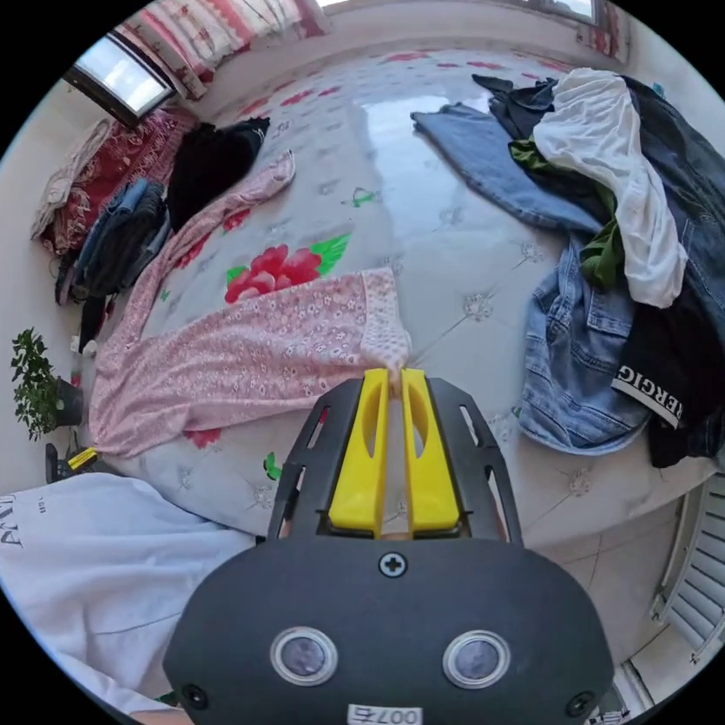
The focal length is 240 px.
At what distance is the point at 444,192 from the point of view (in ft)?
1.163

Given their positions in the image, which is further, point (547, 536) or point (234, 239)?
point (234, 239)

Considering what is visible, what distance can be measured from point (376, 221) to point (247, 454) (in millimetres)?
449

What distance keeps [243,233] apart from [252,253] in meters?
0.091

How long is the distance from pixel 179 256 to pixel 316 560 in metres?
0.868

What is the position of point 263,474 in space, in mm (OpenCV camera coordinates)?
(-164, 178, 355)

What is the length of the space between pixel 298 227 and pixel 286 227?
0.034m

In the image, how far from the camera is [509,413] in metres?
0.259

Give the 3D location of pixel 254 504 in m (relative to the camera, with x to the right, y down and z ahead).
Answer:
(-0.188, 0.235, 0.352)

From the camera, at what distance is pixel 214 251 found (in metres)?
0.527

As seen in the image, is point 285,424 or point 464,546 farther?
point 285,424

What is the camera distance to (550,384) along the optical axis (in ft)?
0.694

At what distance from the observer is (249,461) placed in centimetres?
37.0

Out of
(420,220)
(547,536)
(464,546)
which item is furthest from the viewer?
(420,220)

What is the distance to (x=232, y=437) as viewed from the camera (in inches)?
15.47

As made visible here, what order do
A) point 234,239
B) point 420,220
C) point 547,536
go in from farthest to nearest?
1. point 234,239
2. point 420,220
3. point 547,536

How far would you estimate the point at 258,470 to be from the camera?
0.360m

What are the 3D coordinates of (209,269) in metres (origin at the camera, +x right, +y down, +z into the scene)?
(-0.375, -0.228, 0.514)

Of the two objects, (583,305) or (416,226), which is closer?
(583,305)

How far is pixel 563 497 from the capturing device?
208 mm

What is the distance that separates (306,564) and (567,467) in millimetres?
327

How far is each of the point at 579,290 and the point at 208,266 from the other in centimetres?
73.2

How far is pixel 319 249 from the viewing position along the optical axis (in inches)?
15.86
